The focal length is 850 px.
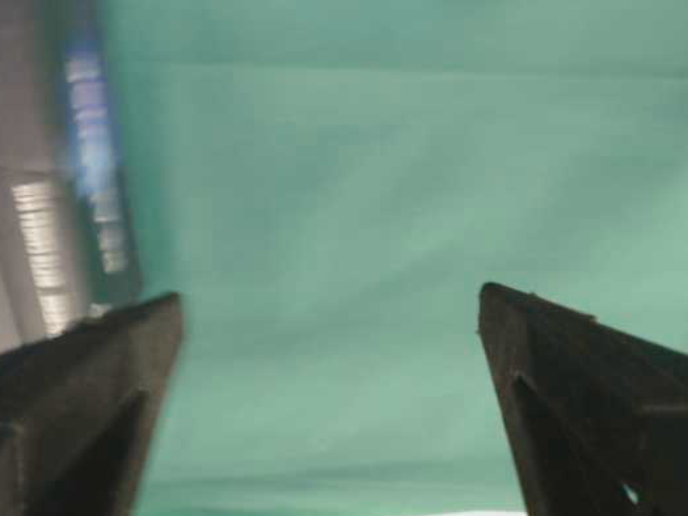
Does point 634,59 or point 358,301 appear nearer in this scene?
point 634,59

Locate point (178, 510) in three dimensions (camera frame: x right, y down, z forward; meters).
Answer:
(-0.084, 0.129, 0.430)

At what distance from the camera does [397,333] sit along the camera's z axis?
1.294 feet

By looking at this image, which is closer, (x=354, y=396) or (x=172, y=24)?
(x=172, y=24)

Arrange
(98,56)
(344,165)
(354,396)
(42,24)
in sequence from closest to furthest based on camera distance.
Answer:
(42,24)
(98,56)
(344,165)
(354,396)

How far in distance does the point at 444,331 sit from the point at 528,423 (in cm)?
25.9

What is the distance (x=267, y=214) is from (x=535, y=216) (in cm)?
11.6

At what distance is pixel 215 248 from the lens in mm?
376

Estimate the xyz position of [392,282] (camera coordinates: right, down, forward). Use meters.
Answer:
(0.022, 0.011, 0.384)

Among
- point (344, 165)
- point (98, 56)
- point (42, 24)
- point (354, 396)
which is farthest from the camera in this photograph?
point (354, 396)

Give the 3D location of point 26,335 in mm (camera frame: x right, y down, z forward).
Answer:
(-110, 27, 293)

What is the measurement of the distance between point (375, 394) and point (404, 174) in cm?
11.0

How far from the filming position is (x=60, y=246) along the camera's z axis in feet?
0.92

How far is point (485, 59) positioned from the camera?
346 millimetres

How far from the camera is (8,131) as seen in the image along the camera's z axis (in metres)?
0.27

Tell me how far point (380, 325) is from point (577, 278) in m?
0.09

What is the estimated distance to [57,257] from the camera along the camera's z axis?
0.28 metres

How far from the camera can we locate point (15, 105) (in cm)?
26.2

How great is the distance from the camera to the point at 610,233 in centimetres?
37.7

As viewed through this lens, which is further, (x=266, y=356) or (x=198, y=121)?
(x=266, y=356)

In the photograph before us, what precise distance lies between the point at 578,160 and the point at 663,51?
5.4 cm

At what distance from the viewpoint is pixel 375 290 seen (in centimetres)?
38.6

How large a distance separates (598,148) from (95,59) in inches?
8.10
